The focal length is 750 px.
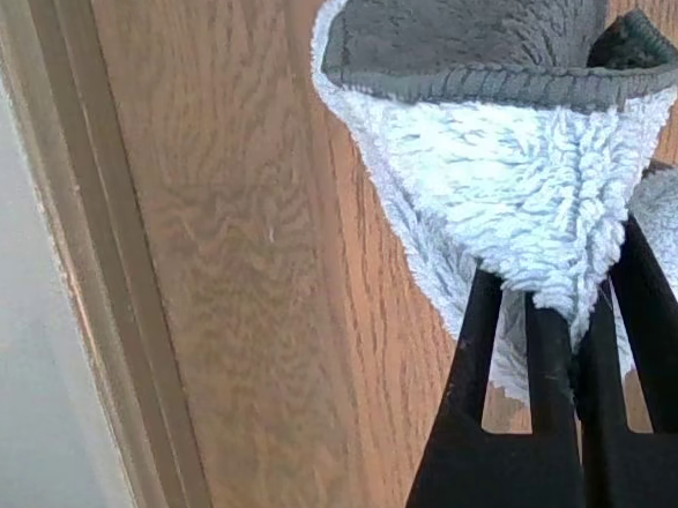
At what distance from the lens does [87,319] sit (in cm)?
49.9

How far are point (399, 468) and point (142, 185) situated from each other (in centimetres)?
29.4

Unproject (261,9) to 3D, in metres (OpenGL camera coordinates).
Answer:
(-0.044, 0.144, -0.460)

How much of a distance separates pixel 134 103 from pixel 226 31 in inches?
3.04

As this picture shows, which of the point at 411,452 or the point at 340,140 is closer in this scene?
the point at 340,140

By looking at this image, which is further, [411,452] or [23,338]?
[411,452]

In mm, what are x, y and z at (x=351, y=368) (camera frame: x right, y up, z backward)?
(11, -87, -577)

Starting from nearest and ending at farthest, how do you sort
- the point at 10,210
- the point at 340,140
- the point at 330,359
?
the point at 10,210 < the point at 340,140 < the point at 330,359

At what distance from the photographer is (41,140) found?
0.45 metres

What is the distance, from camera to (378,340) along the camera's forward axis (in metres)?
0.56

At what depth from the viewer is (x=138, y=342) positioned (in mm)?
543

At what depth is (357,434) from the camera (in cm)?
60.7

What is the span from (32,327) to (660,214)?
0.38 metres

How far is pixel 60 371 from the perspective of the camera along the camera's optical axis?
490mm

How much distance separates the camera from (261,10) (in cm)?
46.0

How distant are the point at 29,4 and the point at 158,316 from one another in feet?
0.75

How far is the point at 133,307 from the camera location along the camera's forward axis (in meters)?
0.53

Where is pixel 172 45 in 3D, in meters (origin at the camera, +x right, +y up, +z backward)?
(-0.097, 0.125, -0.479)

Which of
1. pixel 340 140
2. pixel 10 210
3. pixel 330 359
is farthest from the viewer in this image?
pixel 330 359

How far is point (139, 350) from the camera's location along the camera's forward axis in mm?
543

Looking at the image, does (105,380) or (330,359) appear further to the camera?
(330,359)

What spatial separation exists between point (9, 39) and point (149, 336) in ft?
0.71

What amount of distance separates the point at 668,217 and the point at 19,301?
0.37m
